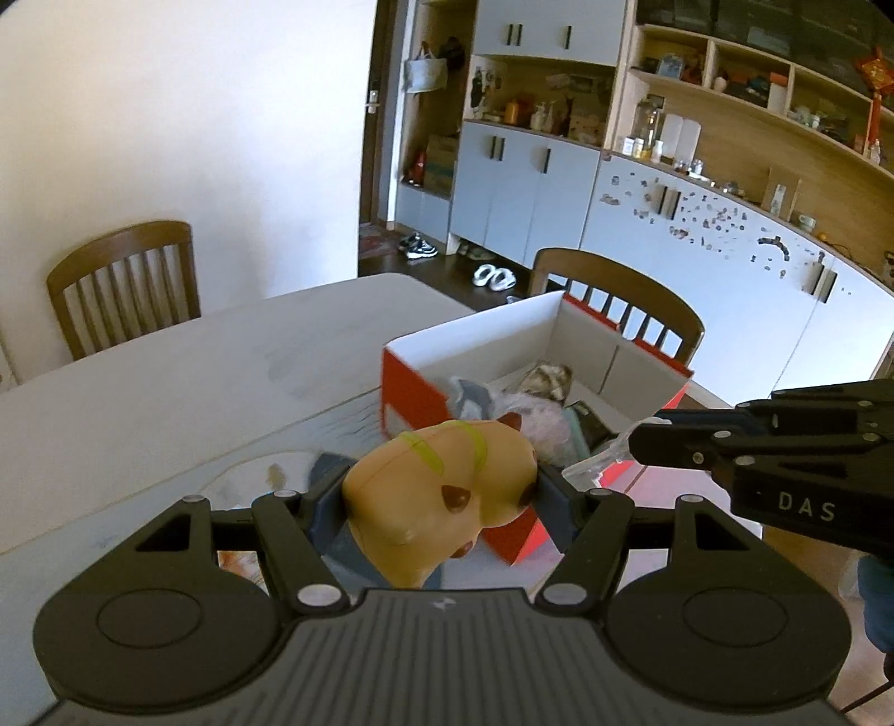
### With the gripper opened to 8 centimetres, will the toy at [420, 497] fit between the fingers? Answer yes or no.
yes

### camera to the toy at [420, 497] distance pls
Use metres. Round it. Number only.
0.12

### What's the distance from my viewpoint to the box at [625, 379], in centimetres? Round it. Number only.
49

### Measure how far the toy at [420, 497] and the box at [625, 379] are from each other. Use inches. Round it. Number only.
18

